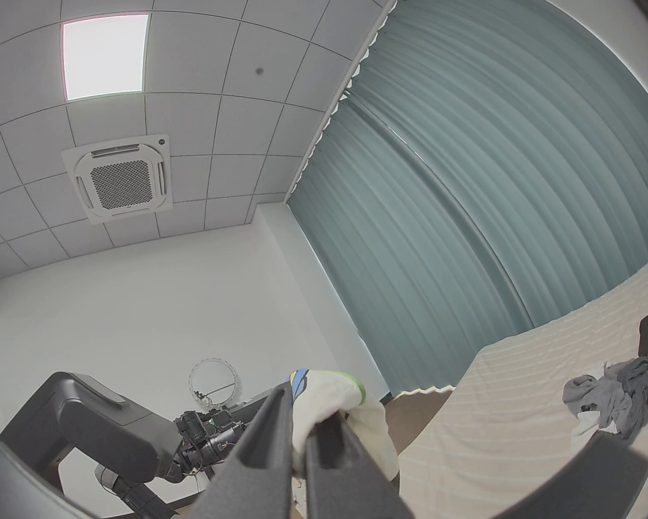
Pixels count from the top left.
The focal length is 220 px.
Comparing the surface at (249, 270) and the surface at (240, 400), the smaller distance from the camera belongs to the surface at (240, 400).
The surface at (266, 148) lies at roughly 2.16 m from the camera.
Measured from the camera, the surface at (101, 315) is 1.54 m away.
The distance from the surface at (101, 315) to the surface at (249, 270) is 1.84 m.
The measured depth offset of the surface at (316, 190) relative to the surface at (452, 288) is 1.00 m.
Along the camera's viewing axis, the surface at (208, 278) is 2.38 m out.
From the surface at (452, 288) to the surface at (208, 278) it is 2.51 m.
